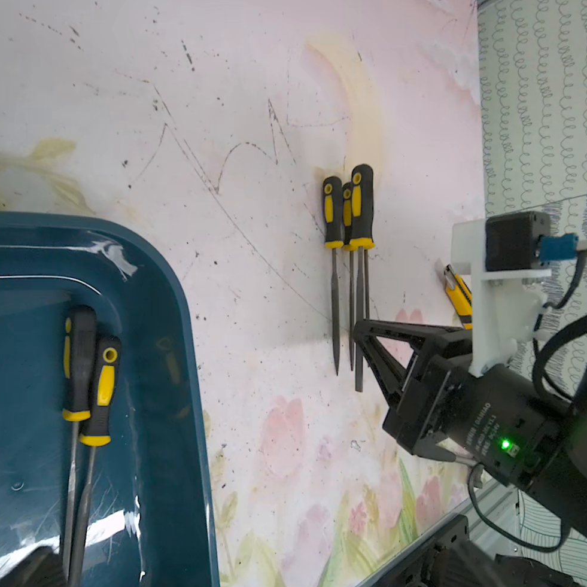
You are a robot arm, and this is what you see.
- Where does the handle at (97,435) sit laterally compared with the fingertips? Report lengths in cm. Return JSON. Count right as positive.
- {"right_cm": -9.3}
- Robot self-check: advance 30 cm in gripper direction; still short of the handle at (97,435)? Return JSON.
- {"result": false}
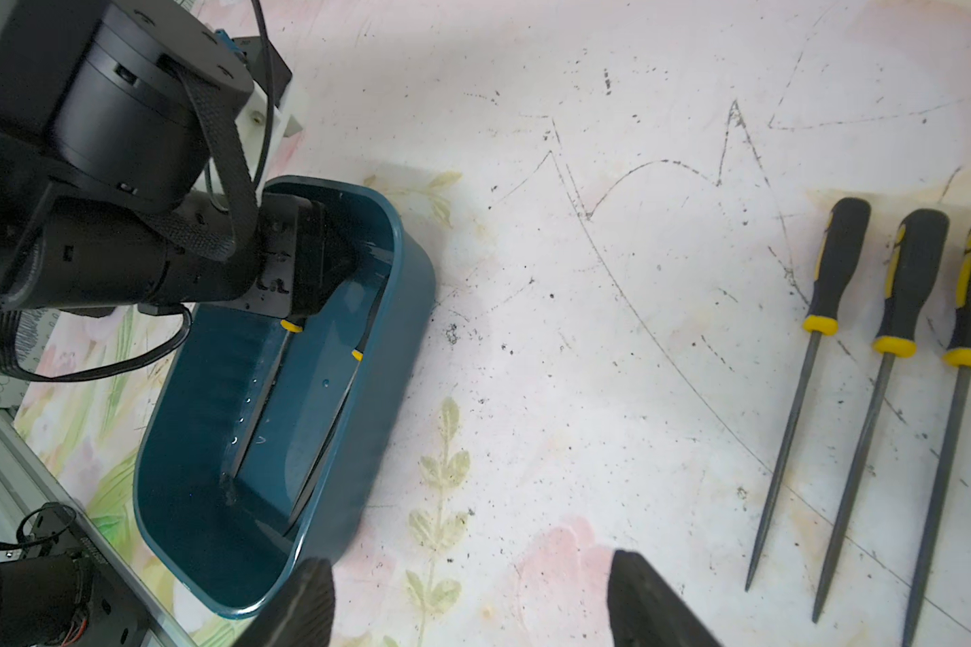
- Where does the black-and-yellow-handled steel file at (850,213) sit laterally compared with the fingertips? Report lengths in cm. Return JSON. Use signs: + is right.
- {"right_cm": 17.8}
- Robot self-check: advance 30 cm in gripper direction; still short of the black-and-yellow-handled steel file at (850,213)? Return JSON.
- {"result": false}
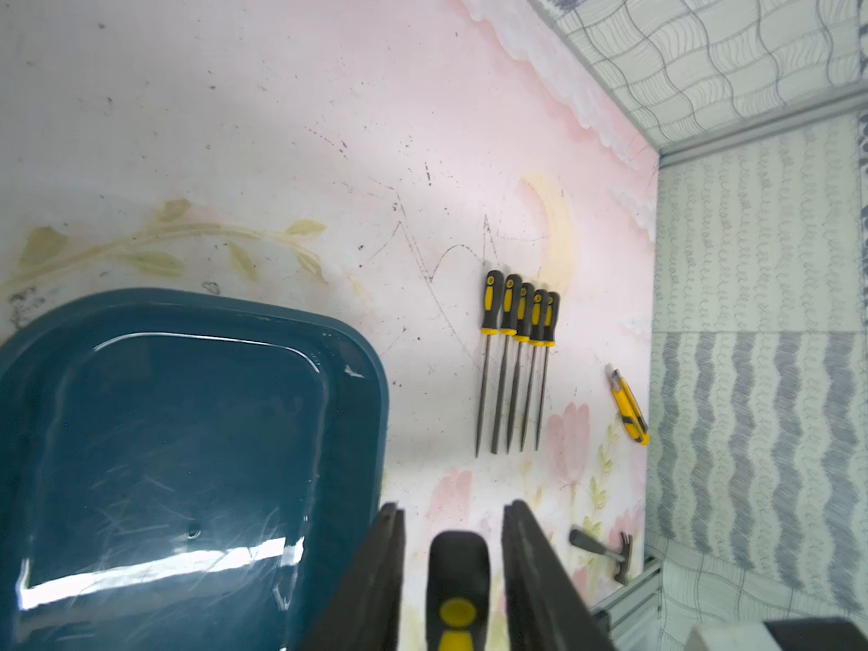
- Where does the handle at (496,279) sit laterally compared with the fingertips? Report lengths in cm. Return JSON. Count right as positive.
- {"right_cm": 4.3}
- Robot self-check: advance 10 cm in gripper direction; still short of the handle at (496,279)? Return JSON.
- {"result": true}
